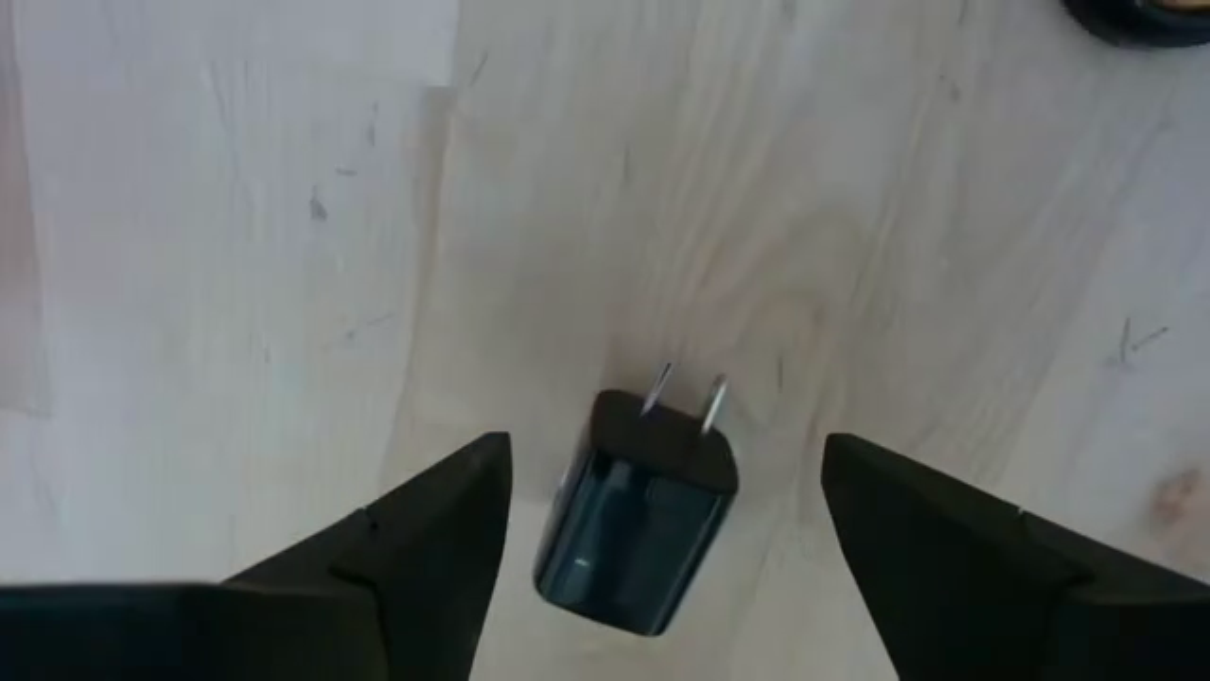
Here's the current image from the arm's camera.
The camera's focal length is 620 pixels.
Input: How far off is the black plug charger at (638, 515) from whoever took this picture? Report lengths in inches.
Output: The depth is 4.5 in.
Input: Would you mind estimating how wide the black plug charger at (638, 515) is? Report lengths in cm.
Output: Around 3.0 cm, I'd say.
